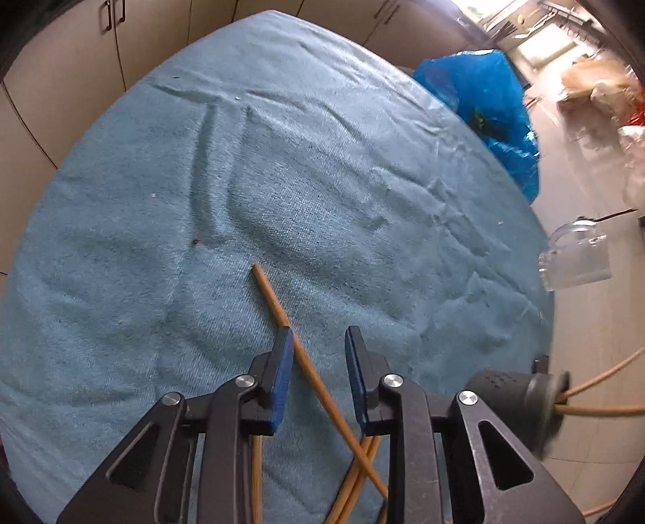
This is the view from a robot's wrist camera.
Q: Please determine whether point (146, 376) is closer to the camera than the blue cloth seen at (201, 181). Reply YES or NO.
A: YES
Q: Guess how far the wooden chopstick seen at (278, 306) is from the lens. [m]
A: Approx. 0.137 m
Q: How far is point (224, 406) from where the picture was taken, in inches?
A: Approx. 2.4 in
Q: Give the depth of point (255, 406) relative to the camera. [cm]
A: Approx. 6.7 cm
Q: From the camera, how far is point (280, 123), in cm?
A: Approx. 16.3 cm
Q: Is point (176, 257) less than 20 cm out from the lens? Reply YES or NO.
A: YES
